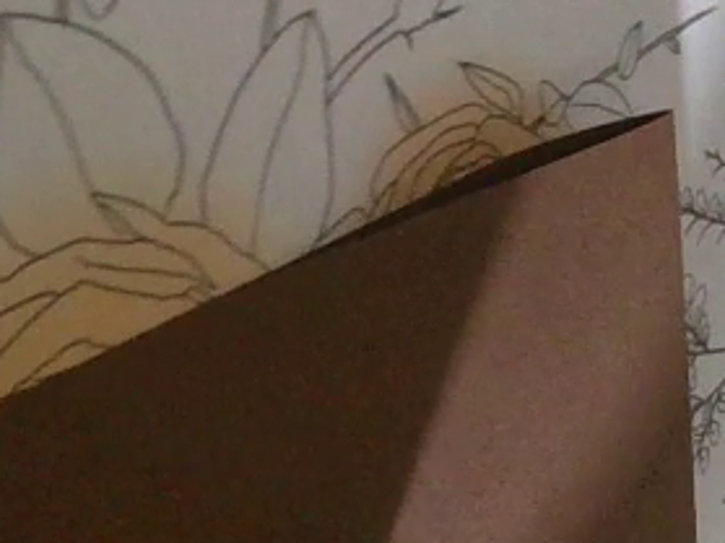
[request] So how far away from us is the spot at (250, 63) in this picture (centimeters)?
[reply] ~7.9 cm
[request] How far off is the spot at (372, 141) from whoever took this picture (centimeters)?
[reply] ~8.8 cm
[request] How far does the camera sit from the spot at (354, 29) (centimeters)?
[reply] ~8.5 cm
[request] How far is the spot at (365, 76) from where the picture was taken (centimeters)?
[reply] ~8.6 cm
